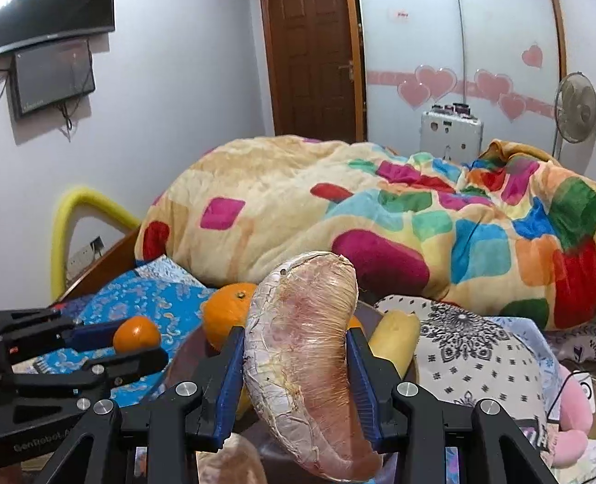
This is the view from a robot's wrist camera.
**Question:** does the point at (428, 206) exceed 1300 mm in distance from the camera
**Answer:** No

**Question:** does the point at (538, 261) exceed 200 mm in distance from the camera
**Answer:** Yes

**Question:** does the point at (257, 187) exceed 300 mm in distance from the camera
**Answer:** Yes

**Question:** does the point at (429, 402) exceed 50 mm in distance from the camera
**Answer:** Yes

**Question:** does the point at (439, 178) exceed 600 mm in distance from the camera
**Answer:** Yes

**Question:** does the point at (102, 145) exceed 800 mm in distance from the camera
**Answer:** Yes

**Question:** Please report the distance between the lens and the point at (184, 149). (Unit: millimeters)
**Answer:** 1660

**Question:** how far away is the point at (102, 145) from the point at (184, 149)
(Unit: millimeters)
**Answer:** 641

